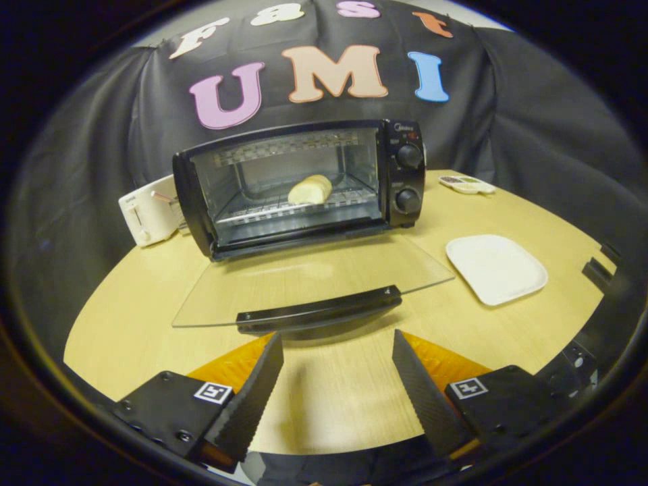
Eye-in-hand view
Seen from the camera, of the plain white plate at (496, 268) and the worktop at (335, 385) the further one is the plain white plate.
The Euclidean distance from the worktop at (335, 385) to the black handle at (318, 311) measures 77 millimetres.
The direct distance between the spot at pixel (163, 339) and the spot at pixel (360, 382) works out to 240 millimetres.
